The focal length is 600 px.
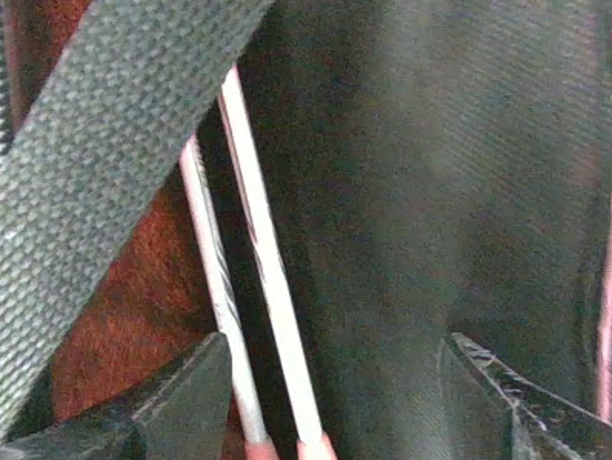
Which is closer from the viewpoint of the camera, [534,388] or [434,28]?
[534,388]

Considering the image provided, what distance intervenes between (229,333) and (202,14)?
8.0cm

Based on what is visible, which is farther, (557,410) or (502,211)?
(502,211)

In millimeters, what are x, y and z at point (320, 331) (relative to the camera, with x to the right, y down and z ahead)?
(4, 27, 161)

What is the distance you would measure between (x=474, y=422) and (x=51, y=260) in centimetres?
8.3

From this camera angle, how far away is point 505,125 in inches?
4.88

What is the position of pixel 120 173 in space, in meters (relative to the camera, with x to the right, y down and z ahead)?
(-0.031, -0.009, 0.103)

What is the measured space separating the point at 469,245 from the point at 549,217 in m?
0.020

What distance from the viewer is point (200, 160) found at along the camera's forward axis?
14.7cm

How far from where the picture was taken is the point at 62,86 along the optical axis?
0.323 feet

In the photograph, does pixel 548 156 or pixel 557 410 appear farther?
pixel 548 156

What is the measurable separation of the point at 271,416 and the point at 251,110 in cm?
7.9

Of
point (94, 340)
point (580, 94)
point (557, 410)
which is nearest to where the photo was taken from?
point (557, 410)

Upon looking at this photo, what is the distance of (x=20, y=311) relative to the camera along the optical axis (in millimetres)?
105

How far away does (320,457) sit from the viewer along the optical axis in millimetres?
154

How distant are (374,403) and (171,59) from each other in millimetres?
103

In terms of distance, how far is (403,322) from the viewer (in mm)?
150

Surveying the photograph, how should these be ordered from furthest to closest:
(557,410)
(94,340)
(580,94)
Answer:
(94,340)
(580,94)
(557,410)

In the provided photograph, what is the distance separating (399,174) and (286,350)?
2.04 inches

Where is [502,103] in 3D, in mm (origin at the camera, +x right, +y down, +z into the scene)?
(40, -26, 123)

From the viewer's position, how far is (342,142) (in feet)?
0.486

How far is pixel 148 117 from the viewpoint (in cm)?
10.1

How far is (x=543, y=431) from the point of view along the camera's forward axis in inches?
3.23
